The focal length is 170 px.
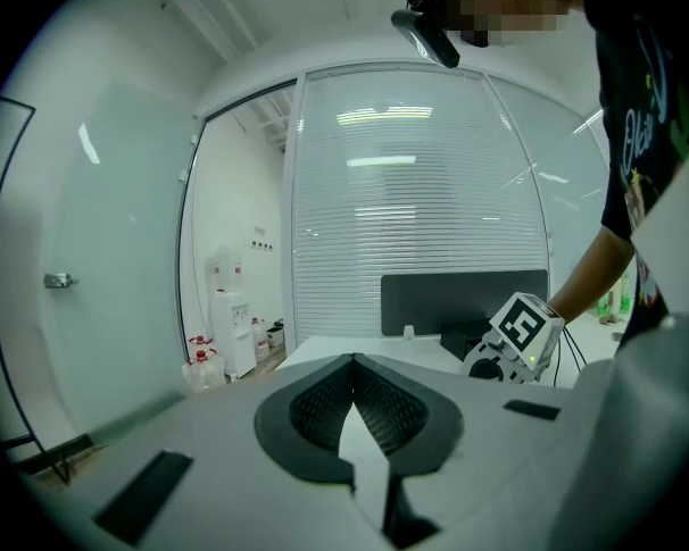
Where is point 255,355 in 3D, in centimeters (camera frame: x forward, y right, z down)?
(167.4, -97.7, 87.5)

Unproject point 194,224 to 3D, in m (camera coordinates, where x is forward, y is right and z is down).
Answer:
(1.233, -1.351, -0.453)

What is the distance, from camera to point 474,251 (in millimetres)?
599

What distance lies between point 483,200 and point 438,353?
66.6cm

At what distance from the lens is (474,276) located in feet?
1.86

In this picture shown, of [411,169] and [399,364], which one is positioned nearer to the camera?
[399,364]

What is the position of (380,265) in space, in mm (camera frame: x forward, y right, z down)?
(666, 141, -40)

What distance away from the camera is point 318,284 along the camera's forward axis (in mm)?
709

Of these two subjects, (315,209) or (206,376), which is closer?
(315,209)

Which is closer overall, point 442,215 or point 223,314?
point 442,215

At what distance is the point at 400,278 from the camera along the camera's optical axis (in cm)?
61.8

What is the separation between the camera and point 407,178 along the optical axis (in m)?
0.65

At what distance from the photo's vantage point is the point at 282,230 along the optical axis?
72.5 centimetres

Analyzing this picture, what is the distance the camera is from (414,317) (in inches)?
24.11

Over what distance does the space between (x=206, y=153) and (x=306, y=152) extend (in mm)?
1422

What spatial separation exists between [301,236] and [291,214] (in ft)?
0.38

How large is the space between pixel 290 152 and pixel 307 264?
56.9 centimetres

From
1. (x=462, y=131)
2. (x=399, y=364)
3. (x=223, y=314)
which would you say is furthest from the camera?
(x=223, y=314)

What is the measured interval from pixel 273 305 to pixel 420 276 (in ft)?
7.57

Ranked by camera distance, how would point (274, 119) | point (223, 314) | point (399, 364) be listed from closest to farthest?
point (399, 364) < point (223, 314) < point (274, 119)

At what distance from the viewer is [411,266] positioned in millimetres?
646

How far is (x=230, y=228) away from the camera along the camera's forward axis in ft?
5.50

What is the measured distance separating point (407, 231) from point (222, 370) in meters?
1.44
